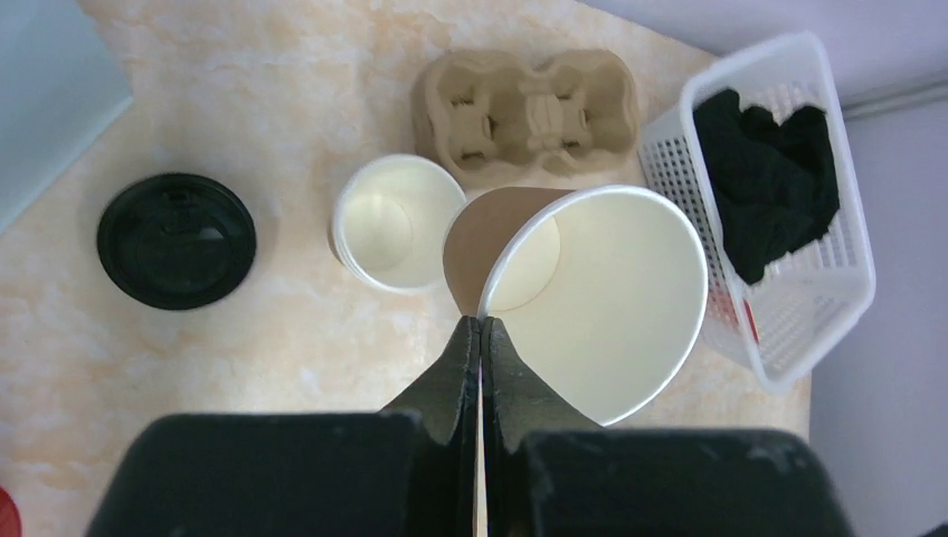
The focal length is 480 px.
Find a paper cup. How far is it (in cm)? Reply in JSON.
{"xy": [574, 263], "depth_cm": 22.8}
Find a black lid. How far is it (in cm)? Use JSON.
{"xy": [176, 224], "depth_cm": 33.1}
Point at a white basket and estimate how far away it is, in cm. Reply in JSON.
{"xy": [807, 302], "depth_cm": 64.0}
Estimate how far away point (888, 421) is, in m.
0.71
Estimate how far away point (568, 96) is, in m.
0.46
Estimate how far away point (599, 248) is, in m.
0.21
